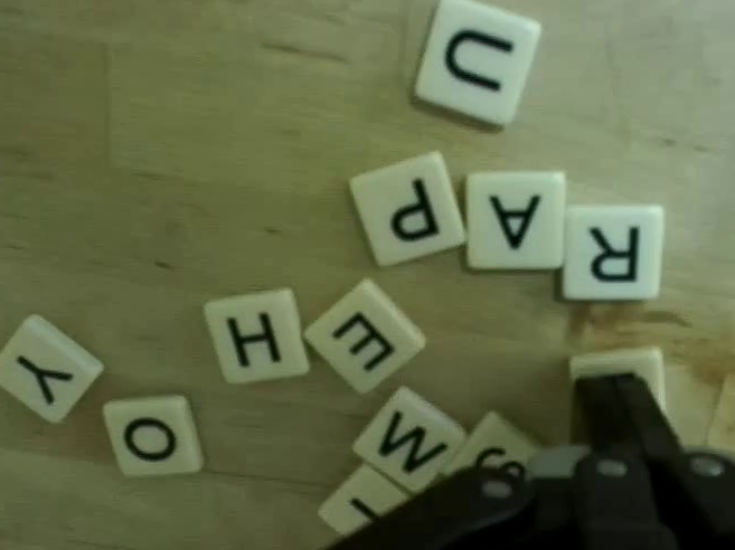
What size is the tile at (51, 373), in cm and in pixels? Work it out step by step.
Real span: about 1.9 cm
Opposite edges: (7, 341), (81, 396)
Span in pixels = sqrt((81 - 7)^2 + (396 - 341)^2) = 92 px
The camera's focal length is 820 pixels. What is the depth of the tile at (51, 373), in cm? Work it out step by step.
Depth = focal length * real span / span in pixels = 820 * 1.9 / 92 = 16.9 cm
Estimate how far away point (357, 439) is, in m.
0.181
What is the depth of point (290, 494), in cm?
19.0
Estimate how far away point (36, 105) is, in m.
0.160
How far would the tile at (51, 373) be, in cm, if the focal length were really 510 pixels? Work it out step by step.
Depth = focal length * real span / span in pixels = 510 * 1.9 / 92 = 10.5 cm
